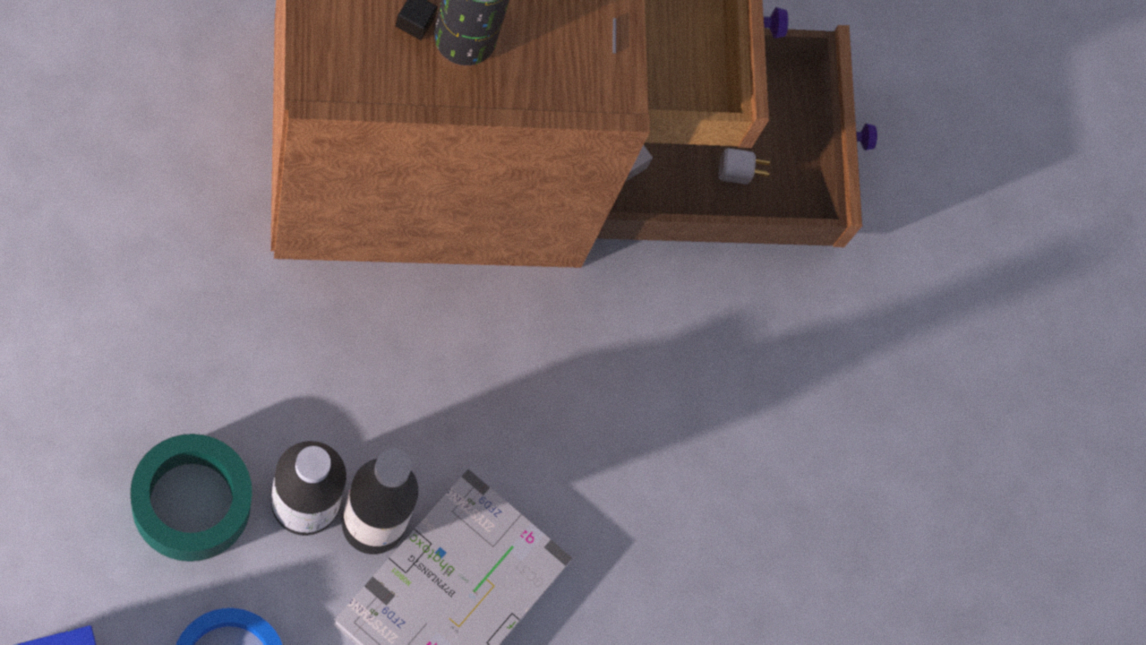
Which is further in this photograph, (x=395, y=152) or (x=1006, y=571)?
(x=1006, y=571)

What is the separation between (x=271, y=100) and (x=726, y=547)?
62.9 cm

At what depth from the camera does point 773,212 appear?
226.5 cm

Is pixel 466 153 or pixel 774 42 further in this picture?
pixel 774 42

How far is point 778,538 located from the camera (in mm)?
2184

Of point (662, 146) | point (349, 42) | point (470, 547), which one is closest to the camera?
point (349, 42)

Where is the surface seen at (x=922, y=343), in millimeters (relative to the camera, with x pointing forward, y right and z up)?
(2269, 352, -21)

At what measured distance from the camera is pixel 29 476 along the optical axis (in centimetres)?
208.7

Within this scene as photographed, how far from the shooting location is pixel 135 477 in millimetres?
2054

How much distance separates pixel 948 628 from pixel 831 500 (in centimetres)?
16.7

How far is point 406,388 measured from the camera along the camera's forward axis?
217.0cm

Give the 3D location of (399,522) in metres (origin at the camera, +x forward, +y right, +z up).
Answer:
(2.002, -0.154, -0.178)

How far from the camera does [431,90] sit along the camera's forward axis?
187.7cm

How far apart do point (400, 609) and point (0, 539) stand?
37.2 cm

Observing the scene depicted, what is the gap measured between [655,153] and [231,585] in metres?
0.602

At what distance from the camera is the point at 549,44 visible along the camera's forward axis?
190.7cm

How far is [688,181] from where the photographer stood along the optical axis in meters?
2.260
